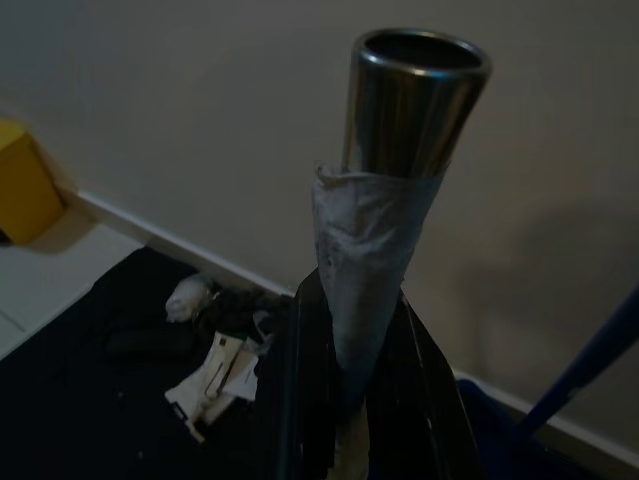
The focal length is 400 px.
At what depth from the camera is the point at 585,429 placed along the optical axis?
1.956ft

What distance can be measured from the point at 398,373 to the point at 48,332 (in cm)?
93.5

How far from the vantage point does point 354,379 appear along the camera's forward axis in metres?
0.068

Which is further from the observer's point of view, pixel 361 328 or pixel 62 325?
pixel 62 325

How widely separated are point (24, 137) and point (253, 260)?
625 mm

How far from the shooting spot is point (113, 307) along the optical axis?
83.1 cm

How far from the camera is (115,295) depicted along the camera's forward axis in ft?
2.785

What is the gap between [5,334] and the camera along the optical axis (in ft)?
2.609

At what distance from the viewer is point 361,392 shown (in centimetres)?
7.0

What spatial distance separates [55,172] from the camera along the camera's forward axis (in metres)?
0.965

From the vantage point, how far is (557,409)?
1.267ft

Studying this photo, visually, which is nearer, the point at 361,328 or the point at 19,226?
the point at 361,328

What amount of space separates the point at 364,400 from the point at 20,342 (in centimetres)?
95.0

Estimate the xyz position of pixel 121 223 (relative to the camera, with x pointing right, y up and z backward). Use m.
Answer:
(-0.470, 0.048, -0.942)

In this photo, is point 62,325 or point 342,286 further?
point 62,325

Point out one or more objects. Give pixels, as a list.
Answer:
- broom handle [384, 231]

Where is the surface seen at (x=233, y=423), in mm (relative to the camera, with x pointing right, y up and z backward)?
(-148, -310, -685)

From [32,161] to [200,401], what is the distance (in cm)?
70.4
